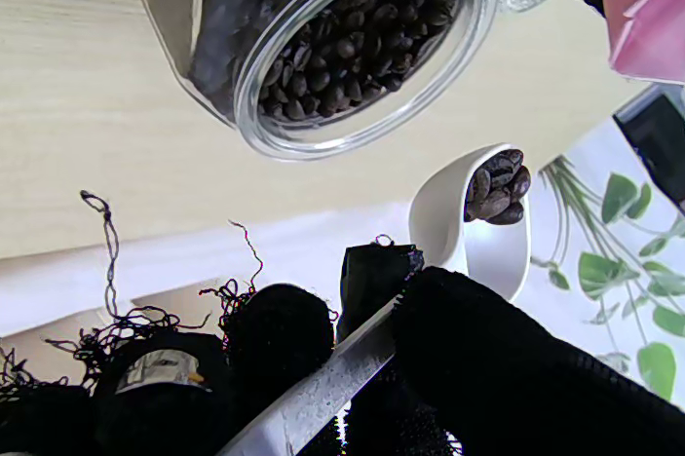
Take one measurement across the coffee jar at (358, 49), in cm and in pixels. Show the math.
Physical size ≈ 11.1 cm
Edges: (164, 49), (477, 49)
Apparent size = 477 - 164 = 313 px
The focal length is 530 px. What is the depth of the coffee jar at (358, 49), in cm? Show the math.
Distance from the camera = focal length · physical size / apparent size = 530 · 11.1 / 313 = 18.8 cm
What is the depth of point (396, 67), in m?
0.202
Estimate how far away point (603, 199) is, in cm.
91.0
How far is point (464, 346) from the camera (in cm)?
8.3
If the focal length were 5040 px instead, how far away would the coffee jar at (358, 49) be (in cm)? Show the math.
Distance from the camera = focal length · physical size / apparent size = 5040 · 11.1 / 313 = 178.7 cm
